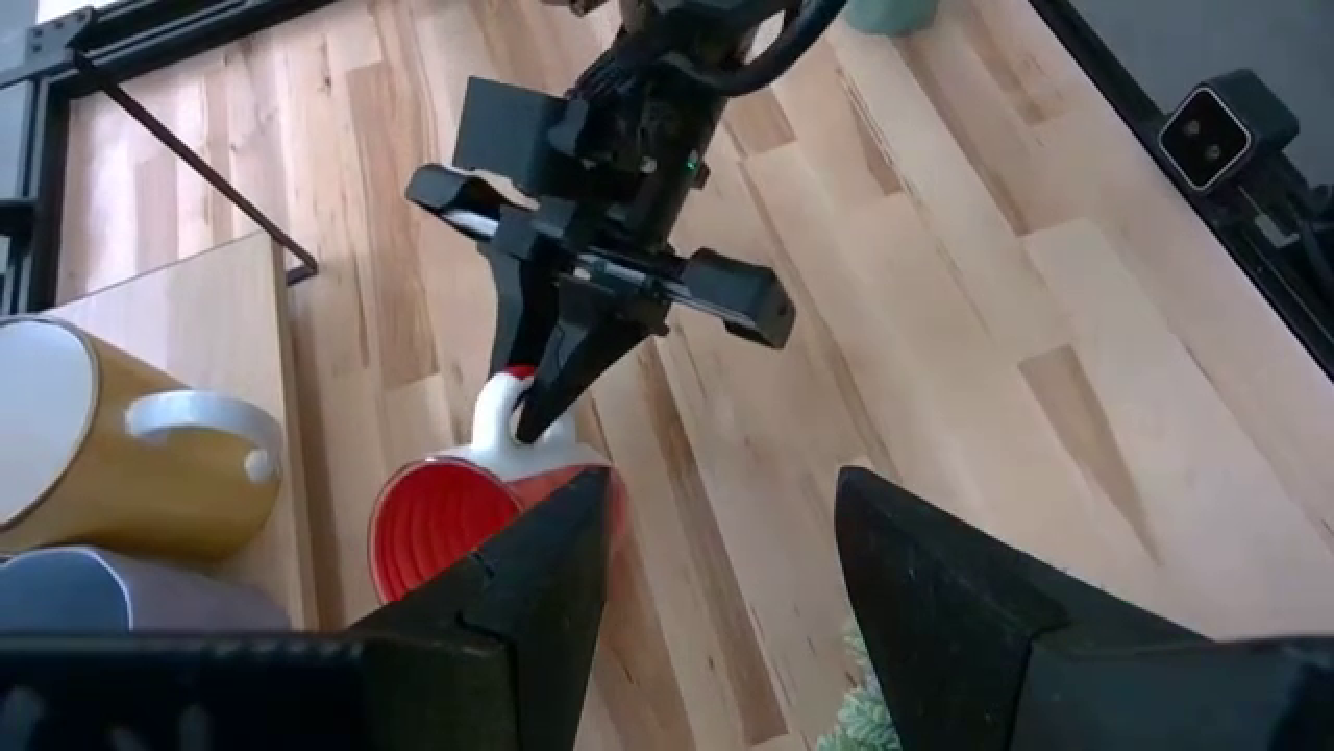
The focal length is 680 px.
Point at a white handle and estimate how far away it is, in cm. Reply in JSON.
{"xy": [174, 409], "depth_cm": 25.9}
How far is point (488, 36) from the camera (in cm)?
52.9
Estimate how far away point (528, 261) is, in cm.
28.4
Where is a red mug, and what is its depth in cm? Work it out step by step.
Pixel: (455, 497)
Edges: (378, 503), (597, 451)
Size in pixels = sqrt((597 - 378)^2 + (503 - 451)^2) = 225 px
Physical size ≈ 9.8 cm
Distance = focal length * physical size / size in pixels = 680 * 9.8 / 225 = 29.6 cm
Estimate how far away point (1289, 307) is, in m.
0.353
